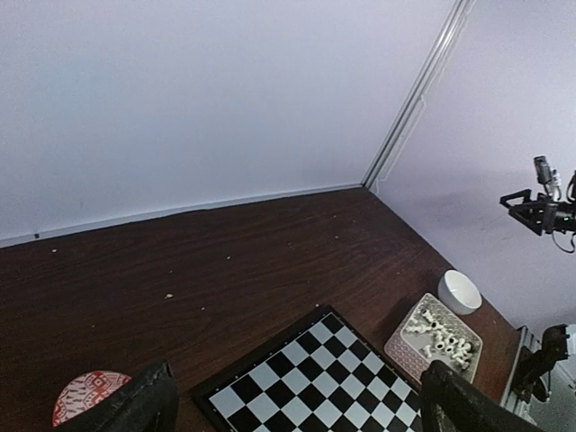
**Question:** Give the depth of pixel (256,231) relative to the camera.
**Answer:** about 615 mm

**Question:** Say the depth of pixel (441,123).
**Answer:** about 834 mm

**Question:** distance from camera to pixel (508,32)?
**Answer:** about 603 mm

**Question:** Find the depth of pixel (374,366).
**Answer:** about 436 mm

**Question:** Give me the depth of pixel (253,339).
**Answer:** about 421 mm

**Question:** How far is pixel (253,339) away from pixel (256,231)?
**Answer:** about 249 mm

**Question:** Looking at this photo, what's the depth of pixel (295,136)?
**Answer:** about 684 mm

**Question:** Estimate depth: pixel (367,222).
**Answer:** about 815 mm

